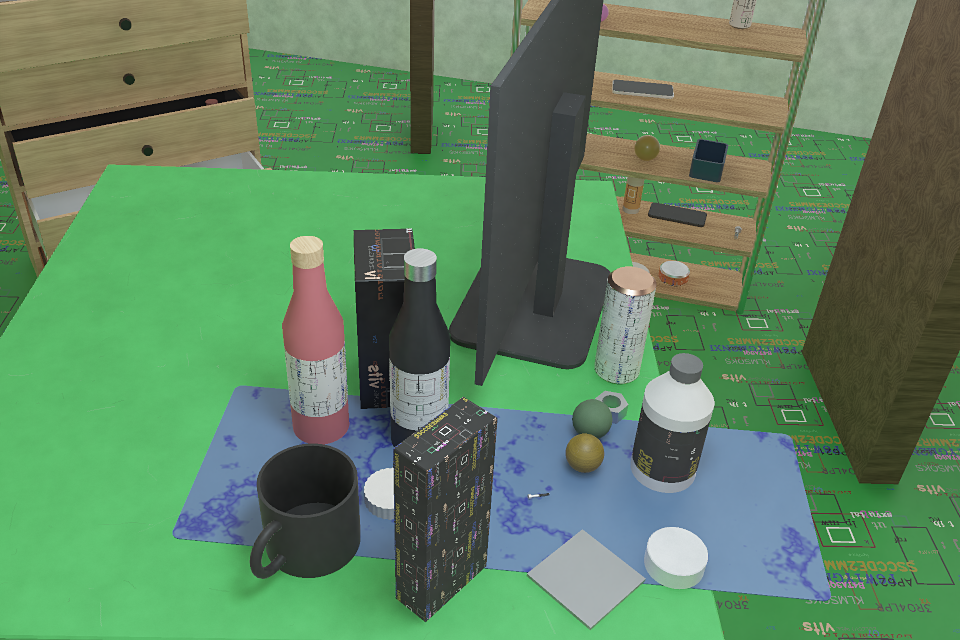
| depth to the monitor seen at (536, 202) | 103.8 cm. |
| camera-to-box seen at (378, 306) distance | 95.4 cm. |
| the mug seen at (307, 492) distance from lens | 91.4 cm. |
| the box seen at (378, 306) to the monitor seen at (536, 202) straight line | 21.8 cm. |
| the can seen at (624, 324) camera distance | 103.3 cm. |
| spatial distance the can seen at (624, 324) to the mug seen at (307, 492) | 38.2 cm. |
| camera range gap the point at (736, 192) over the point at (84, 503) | 149.1 cm. |
